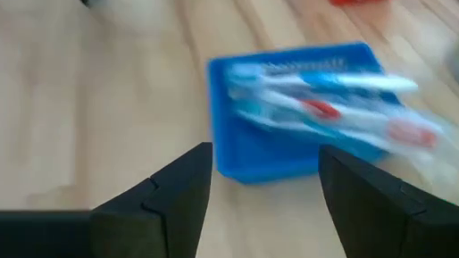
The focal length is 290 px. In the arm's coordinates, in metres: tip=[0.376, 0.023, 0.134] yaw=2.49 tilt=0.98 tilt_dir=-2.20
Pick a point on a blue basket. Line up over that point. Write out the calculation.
Blue basket: pixel (261, 156)
Where the gripper would land: (263, 236)
Gap right in the image ≈ 0.001 m
Gap up in the image ≈ 0.068 m
Image right, in the arm's axes = (cos(yaw), sin(yaw)) = (cos(2.49), sin(2.49)) = (-0.795, 0.606)
Image up, in the arm's axes = (-sin(yaw), cos(yaw)) = (-0.606, -0.795)
Move = gap right * image right + gap up * image up = 0.001 * (-0.795, 0.606) + 0.068 * (-0.606, -0.795) = (-0.042, -0.053) m
New position = tip + move = (0.376, 0.023) + (-0.042, -0.053) = (0.334, -0.030) m
Length of the move = sqrt((-0.042)^2 + (-0.053)^2) = 0.068 m
Already lined up (within 0.02 m)? 0.068 >= 0.02, so no
